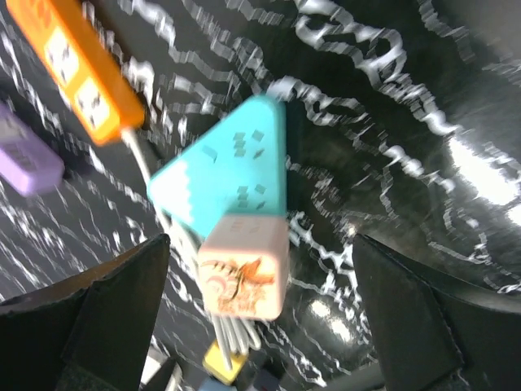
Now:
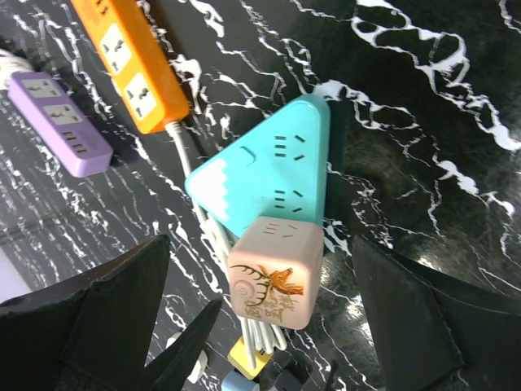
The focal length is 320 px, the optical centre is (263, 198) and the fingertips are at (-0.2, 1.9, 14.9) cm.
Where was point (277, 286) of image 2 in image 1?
[248, 277]
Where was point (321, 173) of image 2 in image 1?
[281, 168]
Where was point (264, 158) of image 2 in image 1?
[225, 157]
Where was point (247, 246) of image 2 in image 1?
[216, 242]
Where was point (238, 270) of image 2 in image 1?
[209, 269]
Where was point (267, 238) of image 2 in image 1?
[235, 232]
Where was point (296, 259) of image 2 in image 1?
[265, 250]
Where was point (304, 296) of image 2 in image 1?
[275, 285]
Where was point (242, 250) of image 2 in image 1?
[211, 246]
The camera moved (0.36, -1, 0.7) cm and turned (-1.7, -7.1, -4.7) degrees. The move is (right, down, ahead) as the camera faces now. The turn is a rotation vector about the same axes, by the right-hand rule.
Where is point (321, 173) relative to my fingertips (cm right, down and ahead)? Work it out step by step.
Same point in image 1: (281, 168)
Lens distortion: small
Without the rotation = (281, 168) rotated by (1.7, 7.1, 4.7) degrees = (324, 161)
Disparity in y = 161 − 173 = -12 px
Pixels from centre = 161 − 198 = -37 px
Depth = (focal length × move down − pixels from centre × move ahead) ÷ disparity = (320 × (-1) − (-37) × 0.7) ÷ (-12) = (-320 − (-25.9)) ÷ (-12) = -294.1 ÷ (-12) = 24.5 cm
Right of the camera = (x − centre x) × depth ÷ focal length = (321 − 263) × 24.5 ÷ 320 = 4.4 cm
Down from the camera = (y − centre y) × depth ÷ focal length = (173 − 198) × 24.5 ÷ 320 = -1.9 cm
From the fingertips = (right, down, depth) − fingertips = (4.4, -1.9, 24.5) − (-0.2, 1.9, 14.9) = (4.6, -3.8, 9.6) cm
Between the fingers? no
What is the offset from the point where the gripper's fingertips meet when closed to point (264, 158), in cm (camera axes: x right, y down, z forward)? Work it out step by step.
Same point in image 1: (225, 157)
Lens distortion: small
Without the rotation = (225, 157) rotated by (1.7, 7.1, 4.7) degrees = (269, 146)
Disparity in y = 146 − 158 = -12 px
Pixels from centre = 146 − 198 = -52 px
Depth = (focal length × move down − pixels from centre × move ahead) ÷ disparity = (320 × (-1) − (-52) × 0.7) ÷ (-12) = (-320 − (-36.4)) ÷ (-12) = -283.6 ÷ (-12) = 23.6 cm
Right of the camera = (x − centre x) × depth ÷ focal length = (264 − 263) × 23.6 ÷ 320 = 0.1 cm
Down from the camera = (y − centre y) × depth ÷ focal length = (158 − 198) × 23.6 ÷ 320 = -3.0 cm
From the fingertips = (right, down, depth) − fingertips = (0.1, -3.0, 23.6) − (-0.2, 1.9, 14.9) = (0.3, -4.9, 8.7) cm
Between the fingers? no
